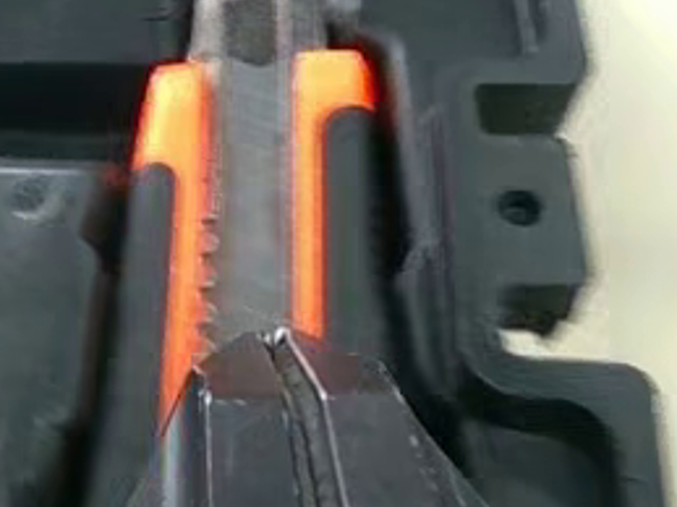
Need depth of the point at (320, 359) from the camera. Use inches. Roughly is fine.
About 4 in.
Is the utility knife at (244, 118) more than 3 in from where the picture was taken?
Yes.
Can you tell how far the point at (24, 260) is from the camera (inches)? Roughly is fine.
About 4 in.
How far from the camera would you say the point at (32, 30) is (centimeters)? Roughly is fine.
About 14 cm.
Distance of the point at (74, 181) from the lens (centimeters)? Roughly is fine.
About 12 cm.
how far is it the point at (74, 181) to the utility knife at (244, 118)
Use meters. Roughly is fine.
About 0.02 m.
